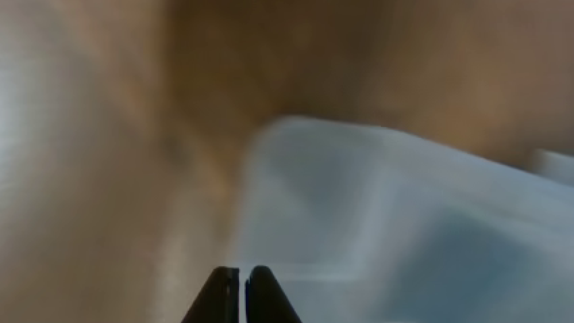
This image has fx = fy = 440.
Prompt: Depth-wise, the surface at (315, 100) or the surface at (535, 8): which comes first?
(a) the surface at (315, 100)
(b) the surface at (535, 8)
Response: a

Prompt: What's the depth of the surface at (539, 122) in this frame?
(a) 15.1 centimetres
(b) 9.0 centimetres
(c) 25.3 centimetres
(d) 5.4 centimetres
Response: c

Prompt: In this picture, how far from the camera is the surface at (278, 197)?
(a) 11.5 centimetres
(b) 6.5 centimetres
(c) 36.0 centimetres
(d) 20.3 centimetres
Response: d

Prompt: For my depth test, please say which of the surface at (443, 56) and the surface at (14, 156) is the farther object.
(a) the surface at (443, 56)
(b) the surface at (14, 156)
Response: a

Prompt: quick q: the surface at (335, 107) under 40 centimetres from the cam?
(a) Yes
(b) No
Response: a

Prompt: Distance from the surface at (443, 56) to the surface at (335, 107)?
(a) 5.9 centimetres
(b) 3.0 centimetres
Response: a

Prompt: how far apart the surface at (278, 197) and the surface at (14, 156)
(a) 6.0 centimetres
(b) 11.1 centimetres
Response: b

